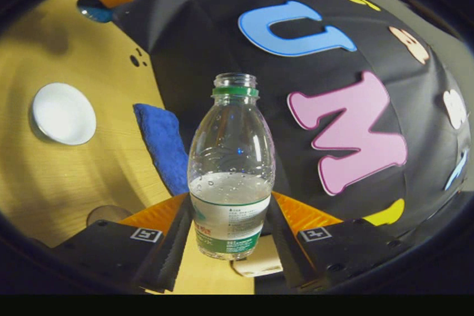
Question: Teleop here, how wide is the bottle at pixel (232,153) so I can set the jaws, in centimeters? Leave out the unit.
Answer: 5.8

